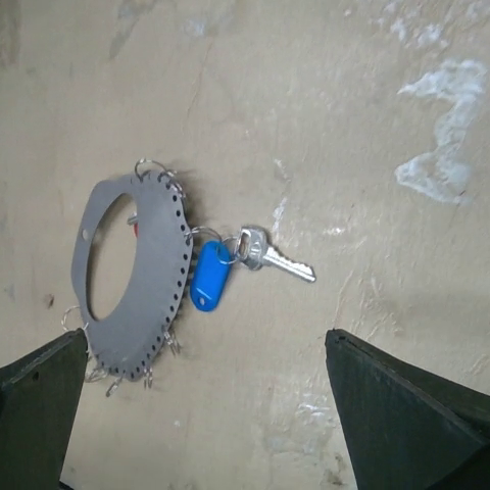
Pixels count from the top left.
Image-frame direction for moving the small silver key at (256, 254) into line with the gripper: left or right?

left

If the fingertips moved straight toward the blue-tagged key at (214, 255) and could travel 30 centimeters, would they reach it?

Yes

